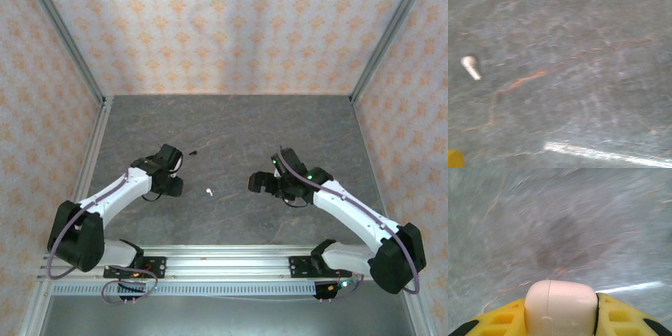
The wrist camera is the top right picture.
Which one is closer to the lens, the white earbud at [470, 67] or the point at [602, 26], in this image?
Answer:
point at [602, 26]
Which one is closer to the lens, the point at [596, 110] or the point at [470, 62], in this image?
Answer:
point at [596, 110]
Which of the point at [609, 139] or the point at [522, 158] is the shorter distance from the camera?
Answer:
point at [609, 139]
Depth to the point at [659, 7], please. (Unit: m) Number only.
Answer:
0.173
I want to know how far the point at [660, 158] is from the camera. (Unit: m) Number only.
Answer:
0.186
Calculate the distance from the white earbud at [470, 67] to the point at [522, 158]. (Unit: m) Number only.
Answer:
0.131
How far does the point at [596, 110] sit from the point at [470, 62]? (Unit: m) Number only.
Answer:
0.171
